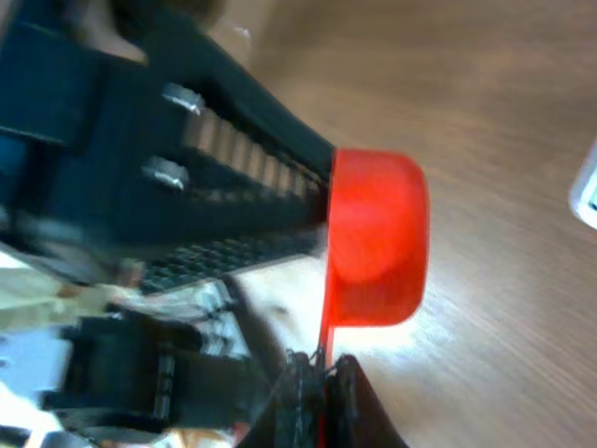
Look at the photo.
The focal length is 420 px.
How far back from the point at (8, 107) is the point at (514, 52) along the optical axis? Measure in centimeters. Format: JSON
Answer: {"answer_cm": 16.0}
What distance is there between the point at (408, 202) and the point at (501, 313)? Measure in centimeters. Format: JSON
Answer: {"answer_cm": 14.9}
Estimate the camera's range to the point at (408, 202). Measure in centimeters. Format: JSON
Answer: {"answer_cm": 10.0}
camera to the point at (56, 365) distance pls
Measure in centimeters. Format: JSON
Answer: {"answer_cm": 29.3}
I'm trying to tell which is farther from the camera, the point at (439, 18) or the point at (501, 313). Format: JSON
Answer: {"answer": "point at (439, 18)"}
distance camera the point at (302, 111)
Measure in centimeters. Format: JSON
Answer: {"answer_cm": 52.1}
The point at (56, 365) from the point at (514, 52), distance? Measure in centimeters. Format: JSON
Answer: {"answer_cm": 36.9}
